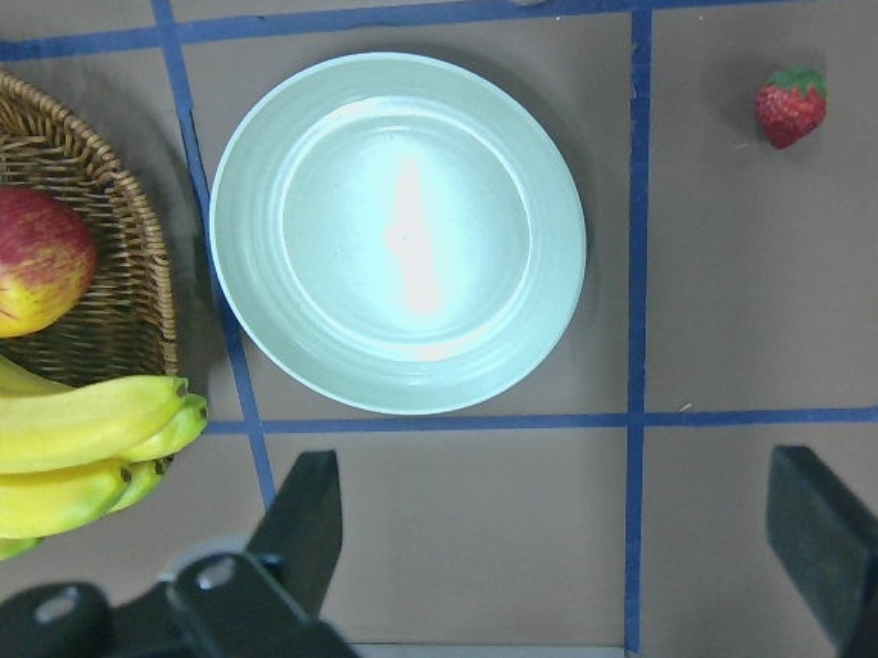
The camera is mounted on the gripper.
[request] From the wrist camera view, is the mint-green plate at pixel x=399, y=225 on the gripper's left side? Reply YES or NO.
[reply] YES
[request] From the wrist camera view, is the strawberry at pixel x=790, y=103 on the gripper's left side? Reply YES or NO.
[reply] NO
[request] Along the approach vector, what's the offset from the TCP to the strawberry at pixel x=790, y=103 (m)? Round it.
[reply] 0.19
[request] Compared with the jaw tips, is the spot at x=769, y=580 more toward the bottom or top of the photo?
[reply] bottom
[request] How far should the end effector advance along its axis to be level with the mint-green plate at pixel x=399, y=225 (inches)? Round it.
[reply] 9
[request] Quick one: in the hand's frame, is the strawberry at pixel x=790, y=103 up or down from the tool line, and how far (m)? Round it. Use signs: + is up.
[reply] 0.09
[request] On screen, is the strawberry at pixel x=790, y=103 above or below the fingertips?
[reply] above
